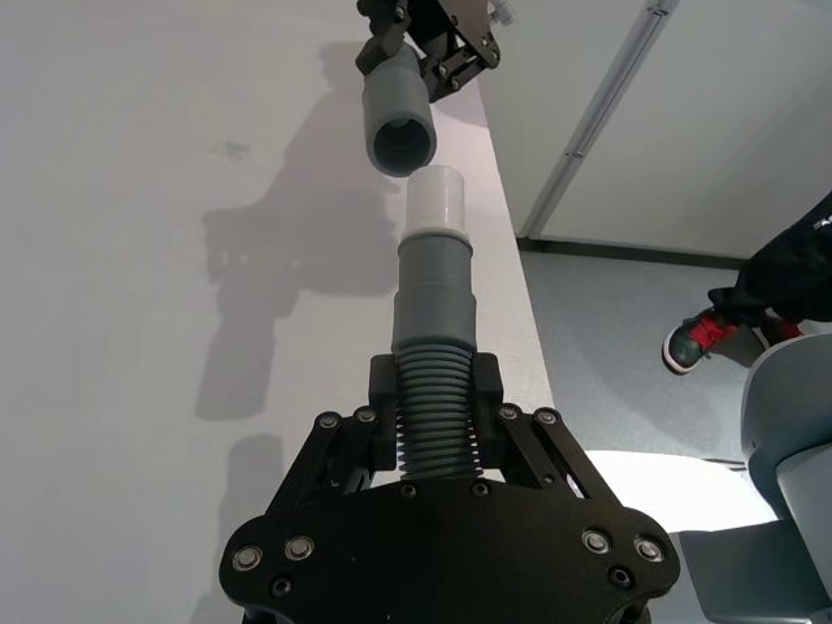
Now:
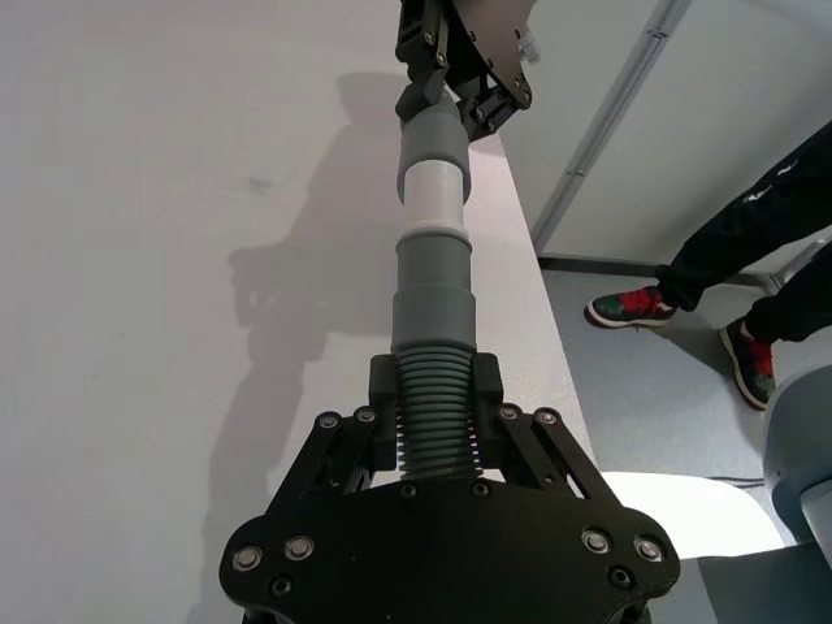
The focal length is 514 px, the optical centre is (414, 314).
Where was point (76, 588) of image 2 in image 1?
[36, 524]
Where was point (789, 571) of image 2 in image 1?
[768, 546]
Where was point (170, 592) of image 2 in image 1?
[129, 531]
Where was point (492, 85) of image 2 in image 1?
[460, 44]
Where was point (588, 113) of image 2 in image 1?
[585, 93]
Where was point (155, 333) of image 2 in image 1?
[124, 289]
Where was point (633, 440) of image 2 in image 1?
[626, 422]
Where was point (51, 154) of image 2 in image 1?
[26, 115]
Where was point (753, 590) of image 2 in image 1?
[732, 563]
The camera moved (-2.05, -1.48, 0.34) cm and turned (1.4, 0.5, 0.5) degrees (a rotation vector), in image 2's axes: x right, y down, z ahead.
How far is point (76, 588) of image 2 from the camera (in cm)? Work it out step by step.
Same point in image 1: (36, 524)
Lens distortion: small
With the camera's turn undone = (36, 524) rotated by (-1.4, -0.5, -0.5) degrees = (27, 544)
Shift in x = 27 - 76 = -49 px
Pixels from centre = 27 - 414 = -387 px
Depth = (focal length * move right - pixels from centre * move ahead) / shift = (514 * (-2.05) - (-387) * 0.34) / (-49) = (-1053.7 - (-131.58)) / (-49) = -922.12 / (-49) = 18.8 cm
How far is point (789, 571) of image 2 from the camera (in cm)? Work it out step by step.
Same point in image 1: (768, 546)
Lens distortion: small
With the camera's turn undone = (768, 546) rotated by (-1.4, -0.5, -0.5) degrees = (767, 557)
Shift in x = 767 - 789 = -22 px
Pixels from centre = 767 - 414 = 353 px
Depth = (focal length * move right - pixels from centre * move ahead) / shift = (514 * (-2.05) - 353 * 0.34) / (-22) = (-1053.7 - 120.02) / (-22) = -1173.72 / (-22) = 53.4 cm
